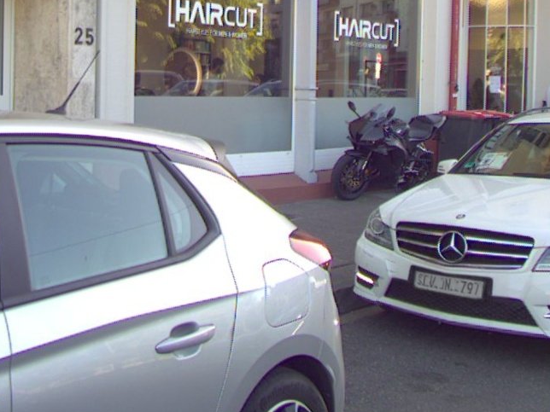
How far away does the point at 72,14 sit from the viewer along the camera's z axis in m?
7.39

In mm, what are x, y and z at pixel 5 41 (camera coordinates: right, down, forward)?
(-2575, -1501, 7747)

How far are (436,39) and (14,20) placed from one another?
6.71 metres

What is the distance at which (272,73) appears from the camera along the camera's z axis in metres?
10.0

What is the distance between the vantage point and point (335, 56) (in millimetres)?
15474

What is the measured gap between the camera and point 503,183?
5945mm

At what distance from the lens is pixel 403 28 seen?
12473 millimetres

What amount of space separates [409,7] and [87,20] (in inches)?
244

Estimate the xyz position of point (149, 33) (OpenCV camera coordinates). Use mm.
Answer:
(-2245, -2985, 15009)

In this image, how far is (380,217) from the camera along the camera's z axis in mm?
6061

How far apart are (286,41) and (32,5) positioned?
12.0 feet

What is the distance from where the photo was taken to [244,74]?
16.3m

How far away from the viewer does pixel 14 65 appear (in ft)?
25.9

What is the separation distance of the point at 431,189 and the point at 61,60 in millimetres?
3460

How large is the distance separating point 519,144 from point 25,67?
4406mm

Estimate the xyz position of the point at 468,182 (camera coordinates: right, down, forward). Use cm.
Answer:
(126, -17, 608)

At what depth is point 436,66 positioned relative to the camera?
1257cm
